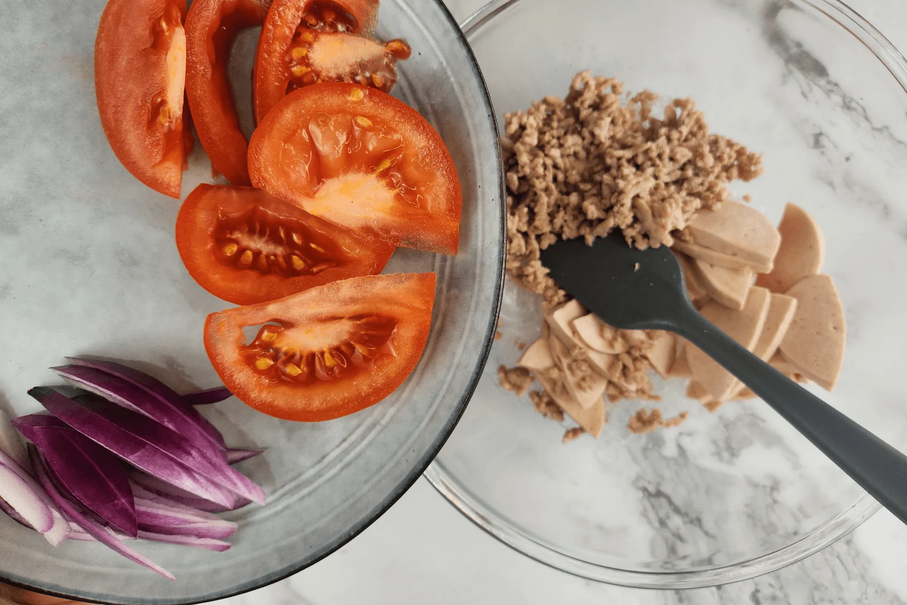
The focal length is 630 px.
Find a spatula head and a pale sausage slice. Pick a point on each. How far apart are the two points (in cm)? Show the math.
Spatula head: at (619, 280), depth ≈ 21.1 cm
Pale sausage slice: at (816, 331), depth ≈ 21.0 cm
Gap in the image plane ≈ 6.7 cm
Depth gap = 21.1 − 21.0 = 0.1 cm
Straight-line distance = √(gap in the image plane² + depth gap²) = √(6.7² + 0.1²) = 6.7 cm
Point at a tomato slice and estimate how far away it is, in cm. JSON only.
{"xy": [324, 346], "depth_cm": 19.1}
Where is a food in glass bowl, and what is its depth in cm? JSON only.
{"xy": [655, 208], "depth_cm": 20.3}
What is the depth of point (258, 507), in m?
0.213
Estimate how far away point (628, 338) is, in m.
0.220
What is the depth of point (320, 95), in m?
0.177
